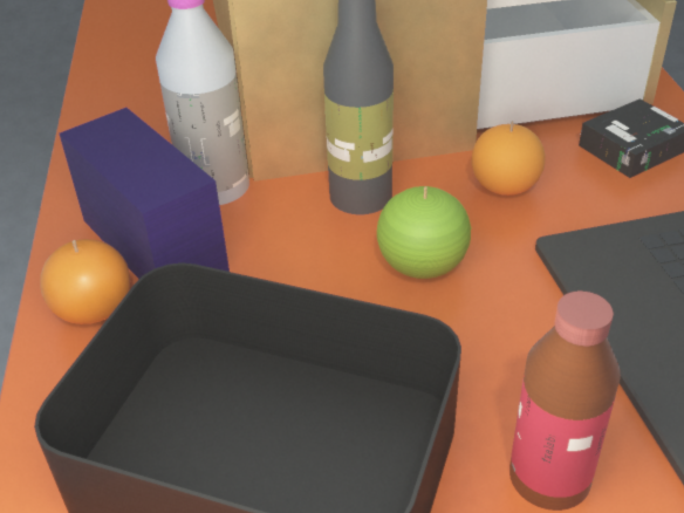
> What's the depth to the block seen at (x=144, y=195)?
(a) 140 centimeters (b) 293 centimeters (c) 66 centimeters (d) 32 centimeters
(c) 66 centimeters
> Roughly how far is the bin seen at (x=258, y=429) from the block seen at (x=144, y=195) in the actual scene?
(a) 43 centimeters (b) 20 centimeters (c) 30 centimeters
(b) 20 centimeters
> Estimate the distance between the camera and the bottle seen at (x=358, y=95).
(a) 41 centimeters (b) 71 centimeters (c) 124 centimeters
(b) 71 centimeters
